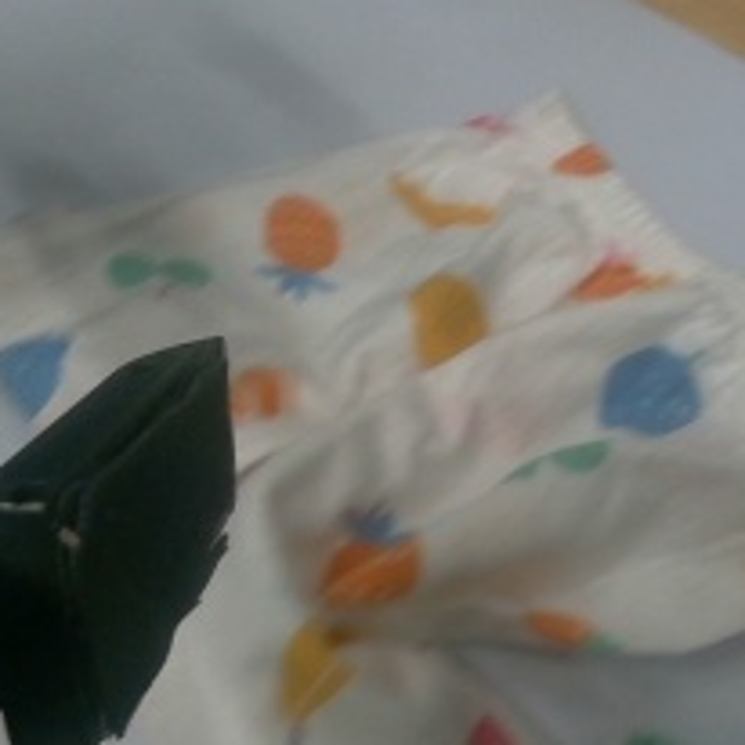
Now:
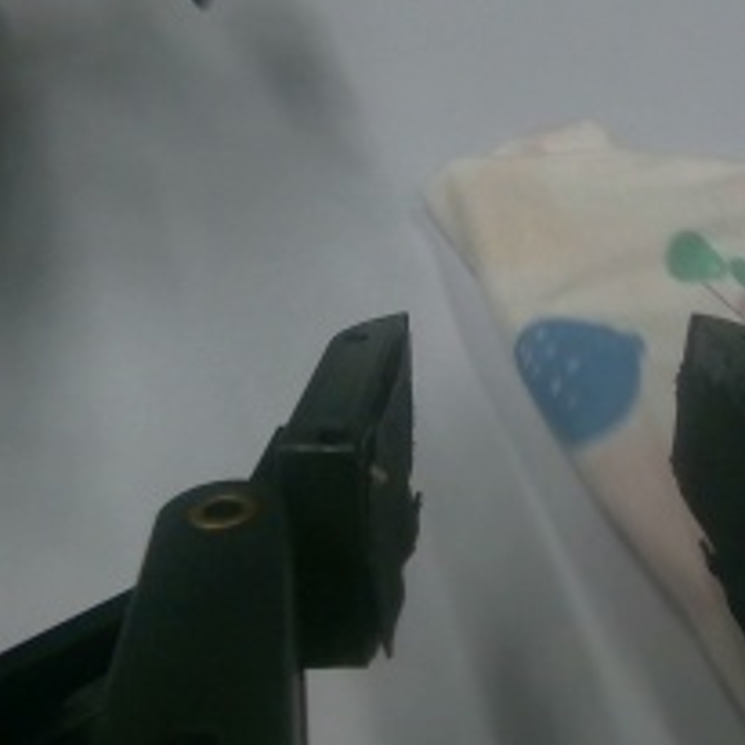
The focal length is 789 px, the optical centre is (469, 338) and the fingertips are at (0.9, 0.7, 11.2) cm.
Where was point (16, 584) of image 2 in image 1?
out of view
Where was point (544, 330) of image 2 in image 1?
[10, 351]
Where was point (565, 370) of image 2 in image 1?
[18, 372]
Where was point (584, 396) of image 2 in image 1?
[30, 385]
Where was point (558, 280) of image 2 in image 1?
[22, 315]
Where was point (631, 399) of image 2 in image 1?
[58, 381]
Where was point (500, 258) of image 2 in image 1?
out of view
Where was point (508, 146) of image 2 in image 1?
out of view
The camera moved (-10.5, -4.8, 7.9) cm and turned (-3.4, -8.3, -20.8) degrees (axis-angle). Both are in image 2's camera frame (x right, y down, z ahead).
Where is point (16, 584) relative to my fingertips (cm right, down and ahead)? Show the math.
Match in image 1: out of view, so can't triangulate
Estimated depth ≈ 13.9 cm
Right of the camera = (x - centre x) · depth / focal length = (16 - 469) · 13.9 / 789 = -8.0 cm
Down from the camera = (y - centre y) · depth / focal length = (584 - 338) · 13.9 / 789 = 4.3 cm
Offset = (right, down, depth) - fingertips = (-8.0, 4.3, 13.9) - (0.9, 0.7, 11.2) = (-8.9, 3.6, 2.7) cm
Between the fingers? no
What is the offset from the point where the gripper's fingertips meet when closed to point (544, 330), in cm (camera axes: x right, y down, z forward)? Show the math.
Match in image 1: (10, 351)
Lens distortion: small
Corrected for the turn = (10, 351) rotated by (3.4, 8.3, 20.8) degrees = (179, 172)
Parallax in x = 179 - 544 = -365 px
Pixels from centre = 179 - 469 = -290 px
Depth = (focal length · move right - pixels from centre · move ahead) / parallax = (789 · (-10.5) - (-290) · 7.9) / (-365) = (-8284.5 - (-2291)) / (-365) = -5993.5 / (-365) = 16.4 cm
Right of the camera = (x - centre x) · depth / focal length = (544 - 469) · 16.4 / 789 = 1.6 cm
Down from the camera = (y - centre y) · depth / focal length = (330 - 338) · 16.4 / 789 = -0.2 cm
Offset = (right, down, depth) - fingertips = (1.6, -0.2, 16.4) - (0.9, 0.7, 11.2) = (0.7, -0.9, 5.2) cm
Between the fingers? no
